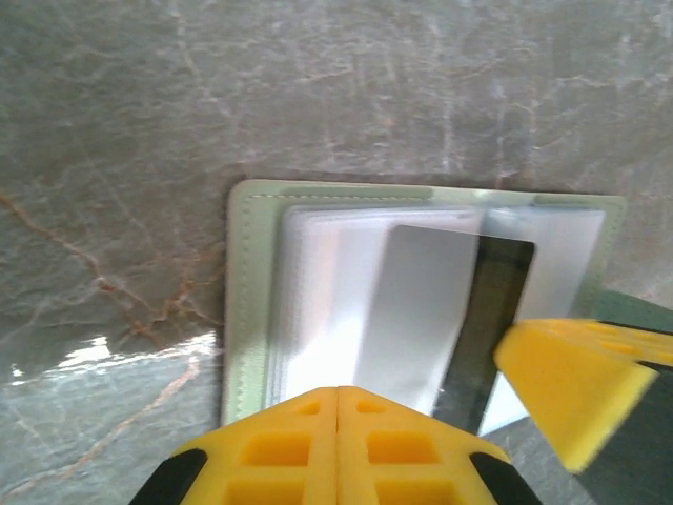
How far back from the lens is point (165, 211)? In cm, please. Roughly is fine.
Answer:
9 centimetres.
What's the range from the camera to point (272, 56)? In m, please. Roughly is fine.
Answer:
0.09 metres.
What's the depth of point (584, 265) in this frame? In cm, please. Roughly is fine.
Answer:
17 centimetres.
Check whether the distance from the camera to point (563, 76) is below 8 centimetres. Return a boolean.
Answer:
False
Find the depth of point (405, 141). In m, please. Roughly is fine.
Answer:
0.11 metres.
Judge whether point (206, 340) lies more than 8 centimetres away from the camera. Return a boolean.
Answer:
True
